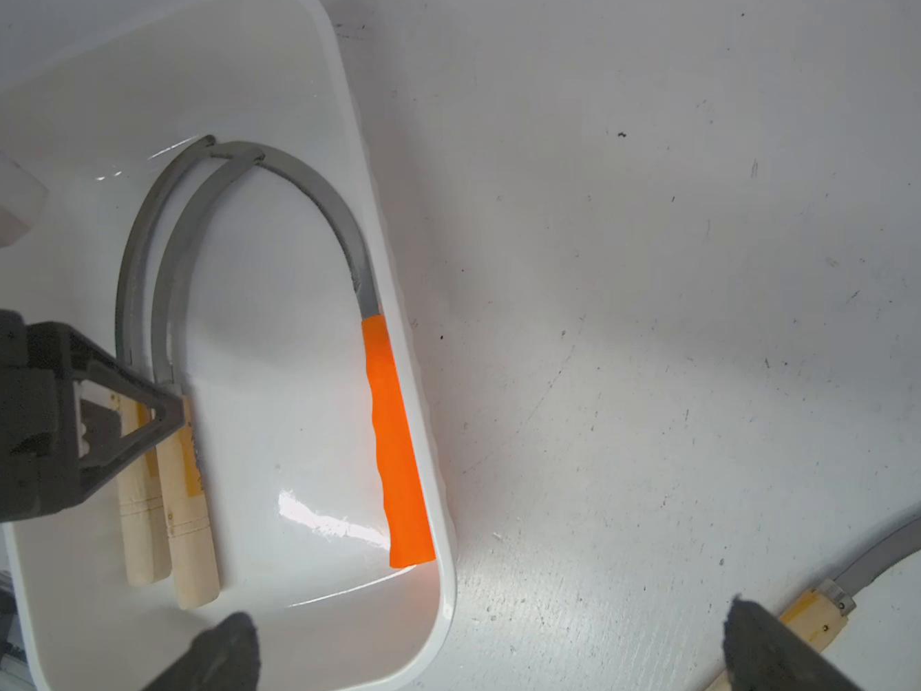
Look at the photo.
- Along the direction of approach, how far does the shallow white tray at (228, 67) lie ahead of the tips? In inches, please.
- Depth-wise, along the approach, the shallow white tray lies in front of the fingers by 10.5in.
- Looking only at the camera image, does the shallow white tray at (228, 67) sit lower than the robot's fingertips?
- No.
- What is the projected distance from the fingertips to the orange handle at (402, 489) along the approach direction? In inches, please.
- The forward distance from the fingertips along the gripper's pointing direction to the orange handle at (402, 489) is 5.9in.
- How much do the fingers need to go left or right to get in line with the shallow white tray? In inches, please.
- Lining my fingers up with the shallow white tray takes a sideways move of 5.5in left.
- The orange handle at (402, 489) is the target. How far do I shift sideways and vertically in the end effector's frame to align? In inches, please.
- To center the orange handle at (402, 489) on the tool axis, the gripper moves 1.2in left and 3.8in down.
